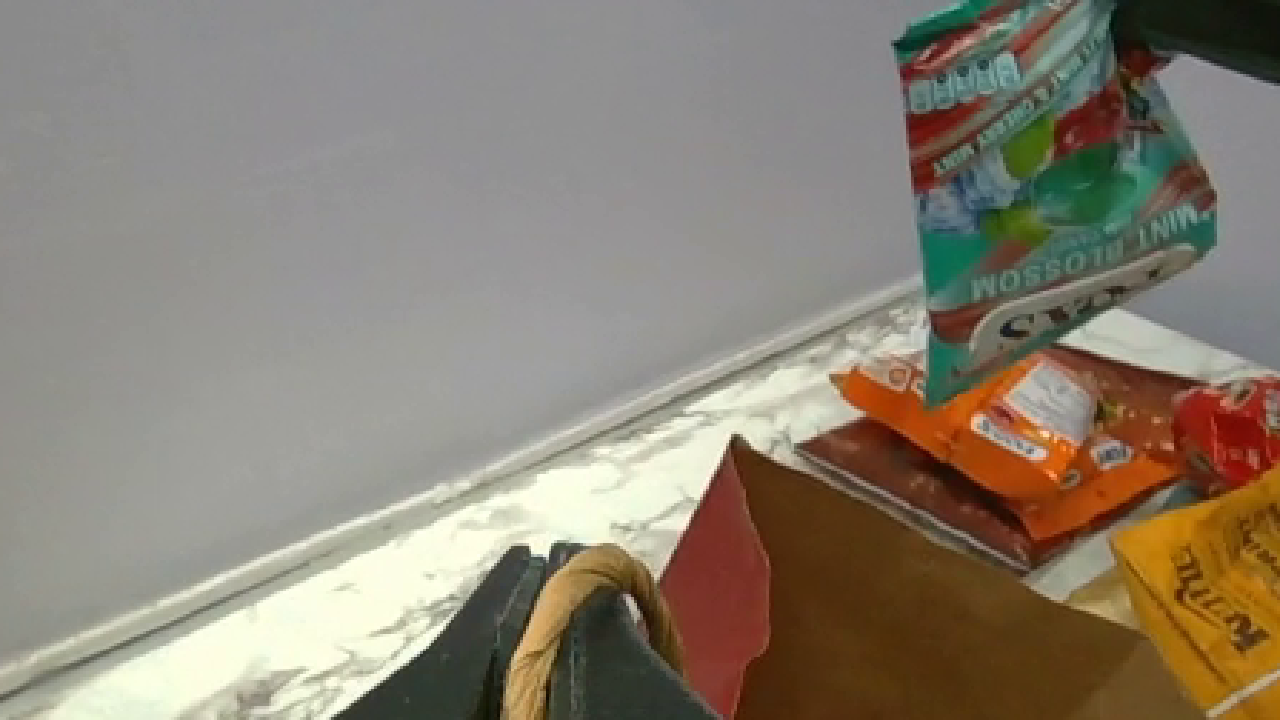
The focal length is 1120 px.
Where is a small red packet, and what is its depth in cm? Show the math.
Position in the image: (1247, 427)
Opposite edges: (1230, 384), (1272, 468)
Apparent size = √((1272 - 1230)² + (468 - 384)²) = 94 px
Actual size ≈ 4.9 cm
Depth = focal length · actual size / apparent size = 1120 · 4.9 / 94 = 58.4 cm
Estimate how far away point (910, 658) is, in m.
0.279
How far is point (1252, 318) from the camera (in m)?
0.830
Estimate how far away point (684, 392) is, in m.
0.827
